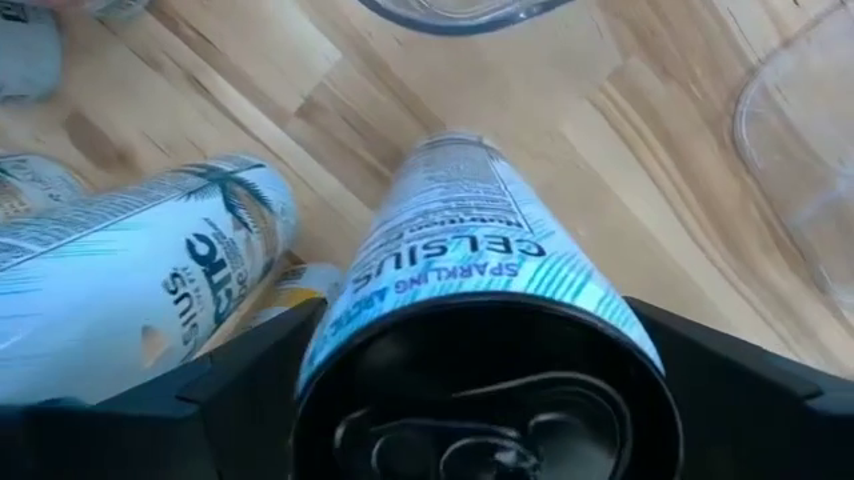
**you're the gripper. is the can at (474, 335) less than 25 millimeters from your fingertips?**
No

